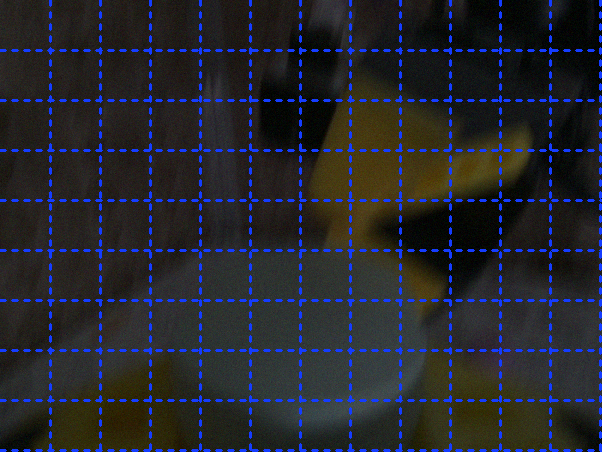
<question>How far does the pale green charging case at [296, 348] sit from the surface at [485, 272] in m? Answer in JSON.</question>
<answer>{"value_m": 0.698}</answer>
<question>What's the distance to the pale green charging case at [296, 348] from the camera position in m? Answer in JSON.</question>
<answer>{"value_m": 0.061}</answer>
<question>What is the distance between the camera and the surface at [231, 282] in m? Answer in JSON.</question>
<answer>{"value_m": 0.079}</answer>
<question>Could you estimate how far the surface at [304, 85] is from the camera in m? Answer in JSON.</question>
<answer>{"value_m": 0.194}</answer>
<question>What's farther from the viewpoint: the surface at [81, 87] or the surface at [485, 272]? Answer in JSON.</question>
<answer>{"value": "surface at [485, 272]"}</answer>
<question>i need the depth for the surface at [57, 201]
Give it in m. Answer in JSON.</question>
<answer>{"value_m": 0.562}</answer>
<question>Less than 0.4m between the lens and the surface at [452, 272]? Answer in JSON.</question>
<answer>{"value": true}</answer>
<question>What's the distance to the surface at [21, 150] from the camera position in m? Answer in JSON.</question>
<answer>{"value_m": 0.508}</answer>
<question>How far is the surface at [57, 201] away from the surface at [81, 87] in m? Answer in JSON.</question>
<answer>{"value_m": 0.159}</answer>
